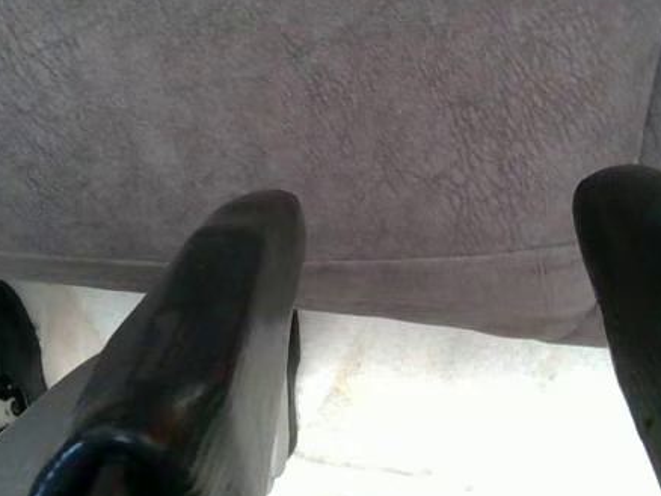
<question>Hey, which is nearer the camera, the spot at pixel (325, 422) or the spot at pixel (489, 92)?</question>
<answer>The spot at pixel (489, 92).</answer>
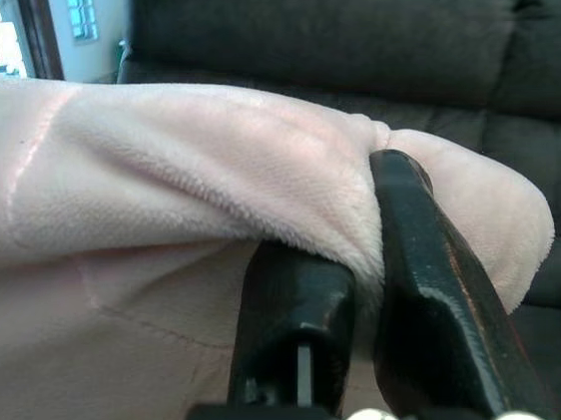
<question>Hey, which is nearer the camera, the spot at pixel (188, 116) or the spot at pixel (482, 133)?</question>
<answer>The spot at pixel (188, 116).</answer>
